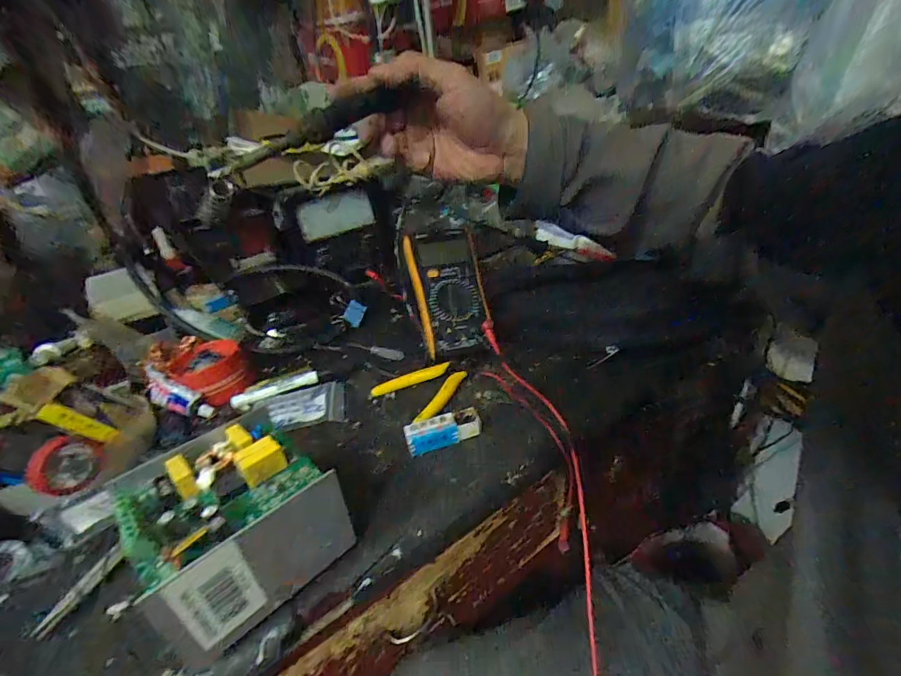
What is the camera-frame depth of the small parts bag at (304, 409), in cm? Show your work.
Edges: (262, 405), (344, 390)
Actual span parallel to the image plane ≈ 9.1 cm
Span in pixels = √((344 - 262)² + (405 - 390)²) = 83 px
Focal length ≈ 400 px
Depth = focal length × actual span / span in pixels = 400 × 9.1 / 83 = 43.9 cm
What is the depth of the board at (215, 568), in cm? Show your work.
Edges: (138, 614), (335, 473)
Actual span parallel to the image plane ≈ 16.5 cm
Span in pixels = √((335 - 138)² + (614 - 473)²) = 242 px
Depth = focal length × actual span / span in pixels = 400 × 16.5 / 242 = 27.3 cm
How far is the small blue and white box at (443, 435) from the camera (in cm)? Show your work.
Edges: (406, 443), (480, 419)
Actual span parallel to the image plane ≈ 7.2 cm
Span in pixels = √((480 - 406)² + (443 - 419)²) = 78 px
Depth = focal length × actual span / span in pixels = 400 × 7.2 / 78 = 36.9 cm
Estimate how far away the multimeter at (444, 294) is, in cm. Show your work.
Edges: (433, 230), (461, 353)
Actual span parallel to the image plane ≈ 15.3 cm
Span in pixels = √((461 - 433)² + (353 - 230)²) = 126 px
Depth = focal length × actual span / span in pixels = 400 × 15.3 / 126 = 48.6 cm
